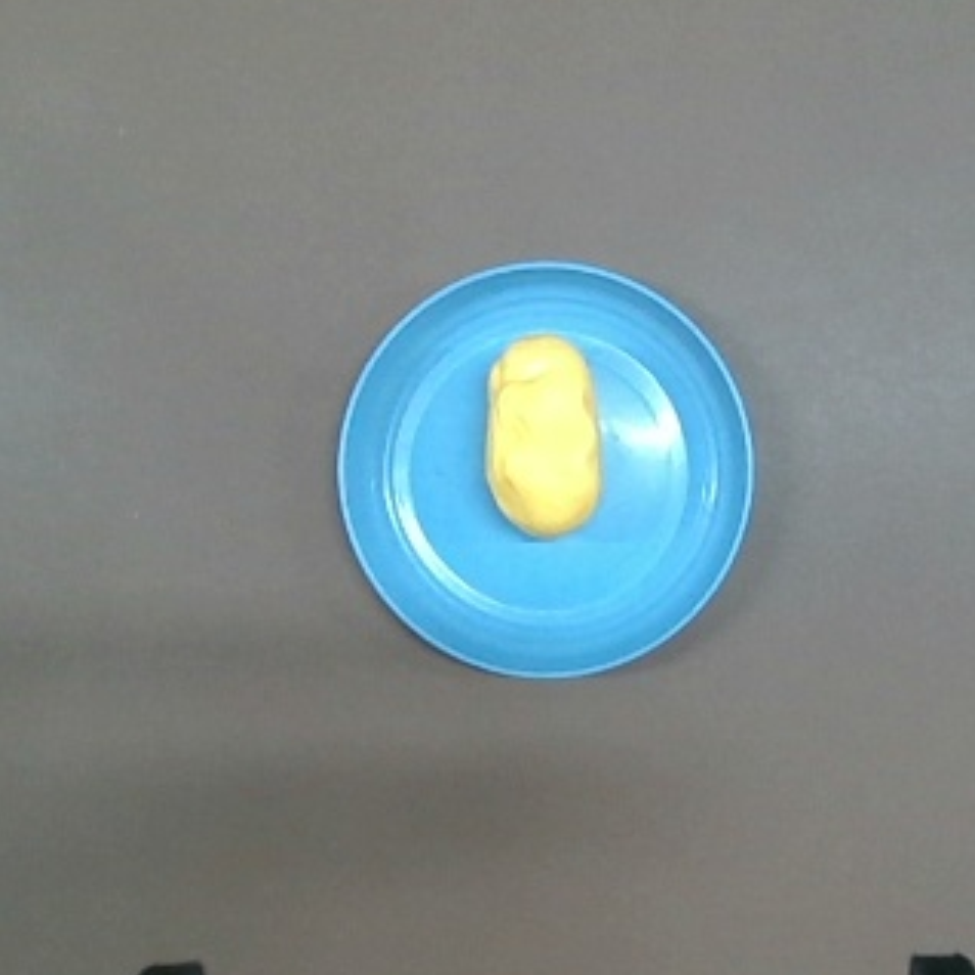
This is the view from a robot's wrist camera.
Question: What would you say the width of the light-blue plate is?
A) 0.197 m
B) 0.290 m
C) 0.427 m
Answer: A

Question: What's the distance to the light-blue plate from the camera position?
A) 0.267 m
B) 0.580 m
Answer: B

